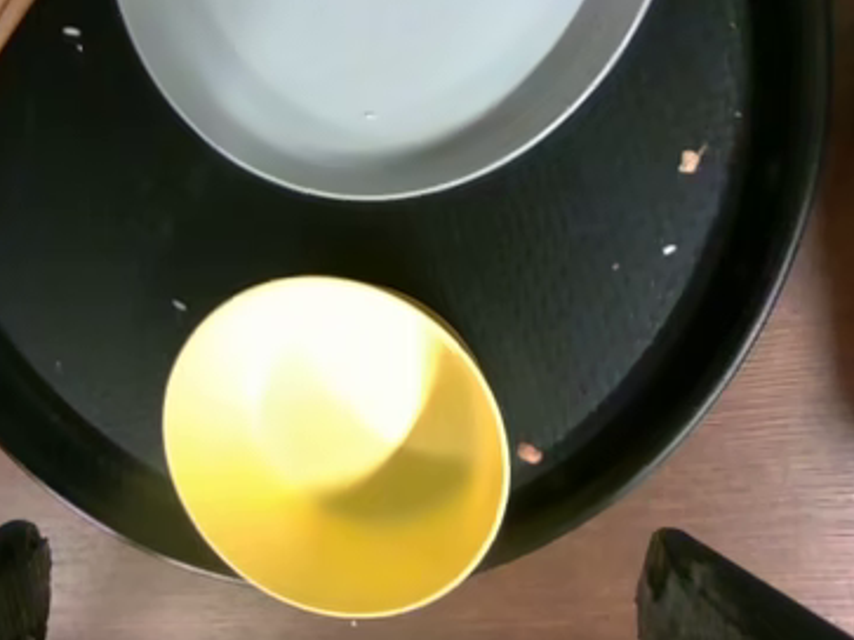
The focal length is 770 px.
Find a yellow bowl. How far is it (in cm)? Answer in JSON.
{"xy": [332, 420], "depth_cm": 29.6}
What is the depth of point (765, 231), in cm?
23.1
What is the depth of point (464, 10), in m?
0.253
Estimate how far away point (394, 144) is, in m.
0.268
